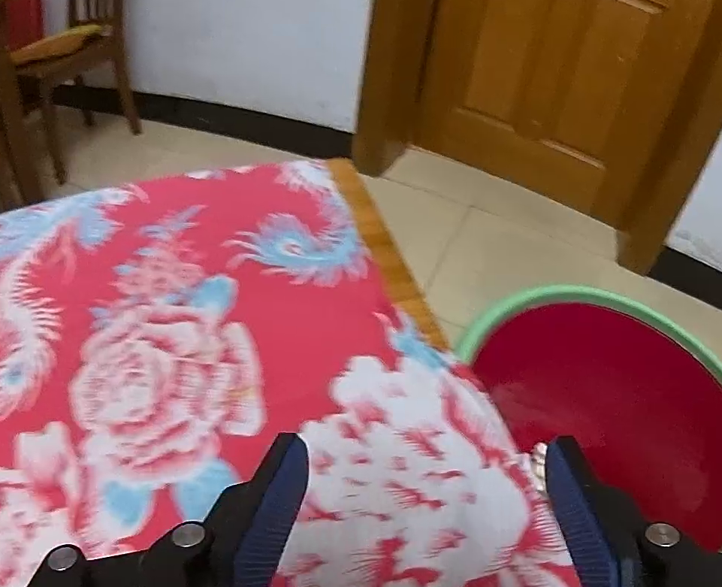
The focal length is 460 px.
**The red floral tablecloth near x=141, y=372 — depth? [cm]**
23.5 centimetres

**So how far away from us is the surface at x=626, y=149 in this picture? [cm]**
122.3 centimetres

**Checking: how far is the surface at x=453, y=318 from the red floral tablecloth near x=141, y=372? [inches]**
34.7 inches

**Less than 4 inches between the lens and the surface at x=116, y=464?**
Nope

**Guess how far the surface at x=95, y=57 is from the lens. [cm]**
127.6 centimetres

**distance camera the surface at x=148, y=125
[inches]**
65.9 inches

